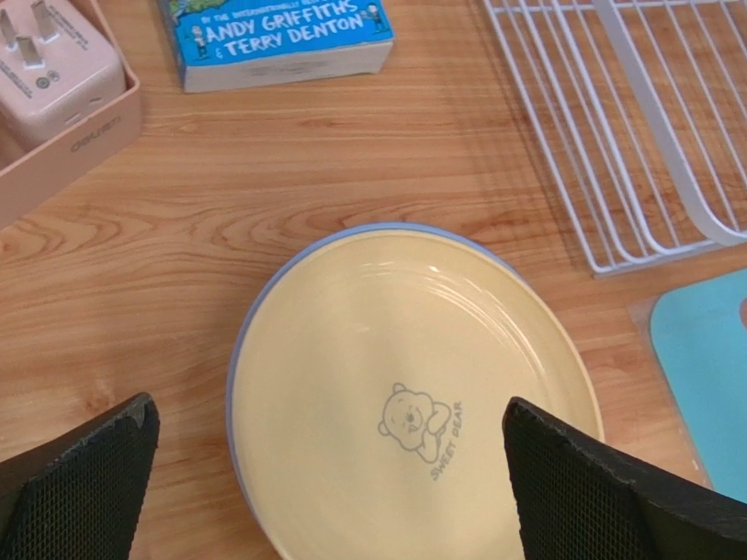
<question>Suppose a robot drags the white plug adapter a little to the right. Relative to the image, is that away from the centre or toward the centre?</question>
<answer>Toward the centre</answer>
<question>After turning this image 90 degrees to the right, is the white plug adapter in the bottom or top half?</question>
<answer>Top</answer>
